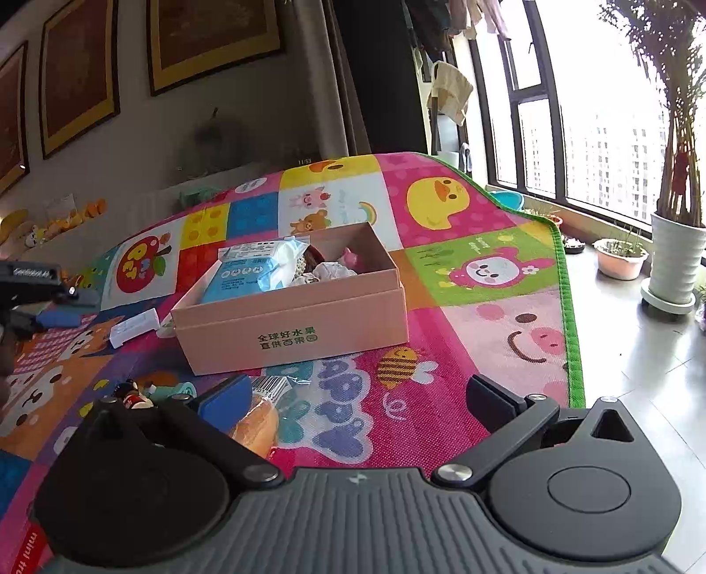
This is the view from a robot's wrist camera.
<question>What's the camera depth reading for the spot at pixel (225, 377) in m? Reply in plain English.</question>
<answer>The camera is 0.266 meters from the spot at pixel (225, 377).</answer>
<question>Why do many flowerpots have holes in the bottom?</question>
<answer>The holes let extra water drain out so the roots don't rot.</answer>
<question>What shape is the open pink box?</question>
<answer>Rectangular</answer>
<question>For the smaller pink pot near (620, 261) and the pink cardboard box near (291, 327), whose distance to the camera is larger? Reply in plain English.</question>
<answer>It's the smaller pink pot.</answer>
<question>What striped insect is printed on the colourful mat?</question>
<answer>A bee</answer>
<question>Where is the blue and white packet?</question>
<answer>In the pink box</answer>
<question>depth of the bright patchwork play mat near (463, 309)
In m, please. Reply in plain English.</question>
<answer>Close to 0.317 meters.</answer>
